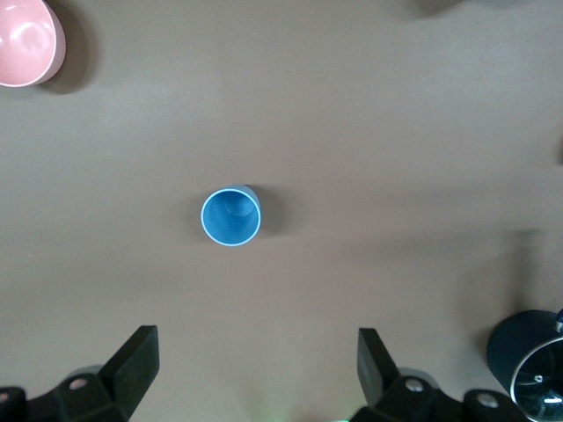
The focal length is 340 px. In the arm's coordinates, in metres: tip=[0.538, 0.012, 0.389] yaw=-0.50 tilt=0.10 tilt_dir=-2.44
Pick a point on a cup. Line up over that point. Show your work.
Cup: at (231, 215)
Spot straight below the gripper: (283, 197)
Error right in the image: about -0.082 m
Error up in the image: about -0.025 m
Image right, in the arm's axes = (cos(yaw), sin(yaw)) = (cos(-0.50), sin(-0.50)) = (0.878, -0.479)
Image up, in the arm's axes = (-sin(yaw), cos(yaw)) = (0.479, 0.878)
Move = error right * image right + error up * image up = -0.082 * (0.878, -0.479) + (-0.025) * (0.479, 0.878) = (-0.084, 0.017) m
New position = tip + move = (0.538, 0.012) + (-0.084, 0.017) = (0.454, 0.029) m
Length of the move = sqrt((-0.084)^2 + 0.017^2) = 0.086 m
Lined up to begin with (within 0.02 m)? 0.086 >= 0.02, so no
